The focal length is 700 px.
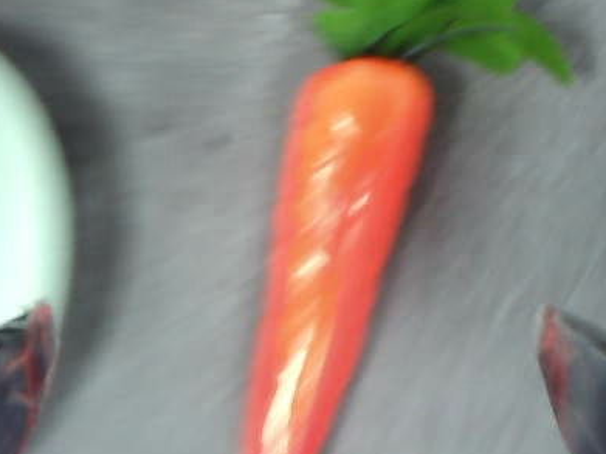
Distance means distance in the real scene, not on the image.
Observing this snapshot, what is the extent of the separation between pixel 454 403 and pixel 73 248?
14.5 cm

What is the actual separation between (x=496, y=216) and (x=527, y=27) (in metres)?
0.059

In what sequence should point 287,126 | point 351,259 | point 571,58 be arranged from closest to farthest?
1. point 351,259
2. point 571,58
3. point 287,126

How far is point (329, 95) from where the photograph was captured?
0.667 feet

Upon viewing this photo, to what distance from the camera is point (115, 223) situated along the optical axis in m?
0.256

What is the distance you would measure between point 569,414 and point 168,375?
0.152 meters

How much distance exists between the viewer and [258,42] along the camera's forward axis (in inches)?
9.92

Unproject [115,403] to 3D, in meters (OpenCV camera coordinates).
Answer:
(-0.065, 0.061, 0.245)

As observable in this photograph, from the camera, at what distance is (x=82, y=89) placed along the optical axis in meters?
0.267

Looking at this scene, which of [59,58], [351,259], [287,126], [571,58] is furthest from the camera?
[59,58]

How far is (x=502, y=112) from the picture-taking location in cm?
22.7

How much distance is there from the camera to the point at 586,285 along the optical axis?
214mm

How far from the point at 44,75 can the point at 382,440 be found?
0.185 metres

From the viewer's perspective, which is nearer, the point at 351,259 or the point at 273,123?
the point at 351,259

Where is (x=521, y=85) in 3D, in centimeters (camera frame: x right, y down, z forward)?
(7.1, -4.6, 22.7)

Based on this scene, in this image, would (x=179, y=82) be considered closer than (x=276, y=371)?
No

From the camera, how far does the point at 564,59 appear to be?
20.5 centimetres

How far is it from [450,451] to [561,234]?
2.95 inches

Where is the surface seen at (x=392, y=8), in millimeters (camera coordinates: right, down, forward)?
(27, -66, 207)

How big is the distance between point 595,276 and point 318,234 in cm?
8.6

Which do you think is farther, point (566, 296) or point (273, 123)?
point (273, 123)

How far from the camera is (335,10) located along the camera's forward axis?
0.219 meters

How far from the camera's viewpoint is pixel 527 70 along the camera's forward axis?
22.7cm
